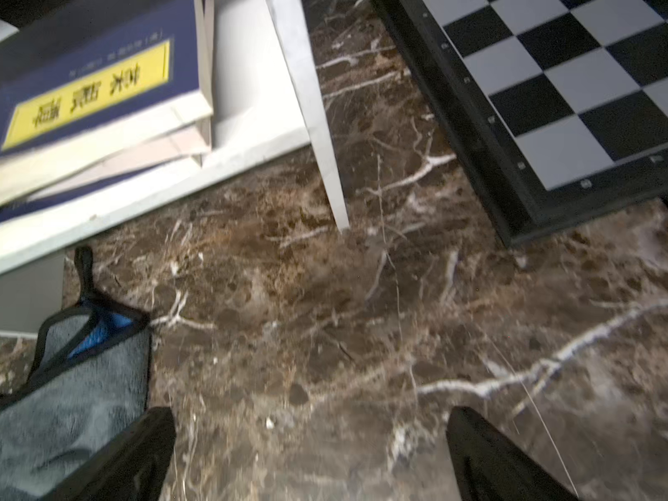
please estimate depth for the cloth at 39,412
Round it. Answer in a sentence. The cloth at 39,412 sits 21 centimetres from the camera.
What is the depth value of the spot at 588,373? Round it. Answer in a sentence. The distance from the camera to the spot at 588,373 is 20 centimetres.
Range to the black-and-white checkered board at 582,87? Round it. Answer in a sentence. Looking through the camera, the black-and-white checkered board at 582,87 is about 21 centimetres away.
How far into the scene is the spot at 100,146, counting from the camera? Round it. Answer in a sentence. In camera coordinates, the spot at 100,146 has a depth of 12 centimetres.
